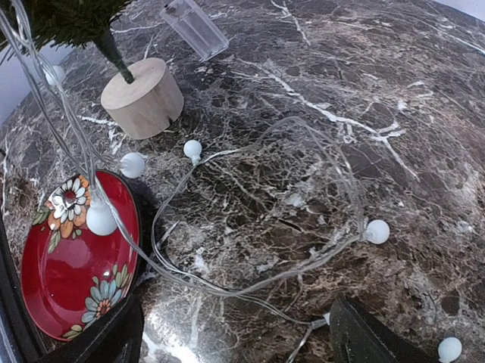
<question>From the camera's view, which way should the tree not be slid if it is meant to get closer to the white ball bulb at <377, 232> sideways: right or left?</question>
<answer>left</answer>
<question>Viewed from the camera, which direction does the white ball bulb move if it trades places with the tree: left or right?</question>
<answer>left</answer>
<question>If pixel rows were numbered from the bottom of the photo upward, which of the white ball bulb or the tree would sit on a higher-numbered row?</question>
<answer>the tree</answer>
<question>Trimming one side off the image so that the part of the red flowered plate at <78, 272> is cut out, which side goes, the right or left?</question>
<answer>left</answer>
